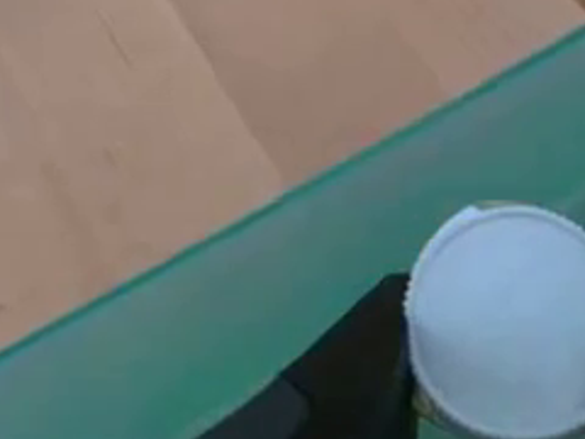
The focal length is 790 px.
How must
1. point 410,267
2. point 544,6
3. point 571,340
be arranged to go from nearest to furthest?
1. point 571,340
2. point 410,267
3. point 544,6

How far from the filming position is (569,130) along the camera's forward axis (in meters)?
0.193

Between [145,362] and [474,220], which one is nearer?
[474,220]

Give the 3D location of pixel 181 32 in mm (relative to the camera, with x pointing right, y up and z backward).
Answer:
(-30, 52, -227)

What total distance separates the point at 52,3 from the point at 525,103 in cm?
13.8

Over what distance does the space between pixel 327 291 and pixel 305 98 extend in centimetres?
5.4

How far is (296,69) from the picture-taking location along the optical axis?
8.47 inches

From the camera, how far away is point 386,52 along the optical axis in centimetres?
21.2

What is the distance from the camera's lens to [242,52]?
22.0 cm

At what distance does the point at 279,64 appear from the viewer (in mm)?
217

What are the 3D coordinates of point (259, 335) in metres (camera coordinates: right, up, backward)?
(-0.006, -0.026, -0.189)

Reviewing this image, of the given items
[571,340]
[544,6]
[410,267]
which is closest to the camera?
[571,340]

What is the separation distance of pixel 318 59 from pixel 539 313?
0.137 metres

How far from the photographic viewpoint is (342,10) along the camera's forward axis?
0.721 ft

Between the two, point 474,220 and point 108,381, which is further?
point 108,381

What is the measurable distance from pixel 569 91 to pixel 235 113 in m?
0.088

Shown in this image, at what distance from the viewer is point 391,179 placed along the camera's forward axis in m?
0.197

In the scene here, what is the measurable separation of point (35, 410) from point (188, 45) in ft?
0.330

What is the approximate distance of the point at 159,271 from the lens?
0.653ft

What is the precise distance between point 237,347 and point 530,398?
10.7 centimetres

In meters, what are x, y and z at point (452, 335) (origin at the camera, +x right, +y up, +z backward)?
(0.019, -0.014, -0.093)

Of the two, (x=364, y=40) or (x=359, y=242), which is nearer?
(x=359, y=242)

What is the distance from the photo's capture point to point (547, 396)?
8.9 centimetres
